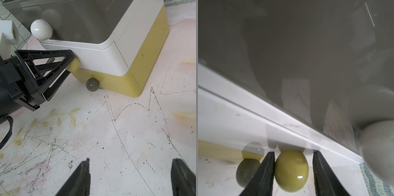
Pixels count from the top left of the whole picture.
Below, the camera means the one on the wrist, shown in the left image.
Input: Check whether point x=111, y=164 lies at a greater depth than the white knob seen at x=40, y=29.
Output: yes
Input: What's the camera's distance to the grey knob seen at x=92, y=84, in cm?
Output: Looks like 32.8 cm.
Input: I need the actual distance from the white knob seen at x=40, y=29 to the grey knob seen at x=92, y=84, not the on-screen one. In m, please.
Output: Around 0.135 m.
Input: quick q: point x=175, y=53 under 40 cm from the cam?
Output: yes
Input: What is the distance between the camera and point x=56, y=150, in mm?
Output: That's 359 mm.
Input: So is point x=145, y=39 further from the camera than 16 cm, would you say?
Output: yes
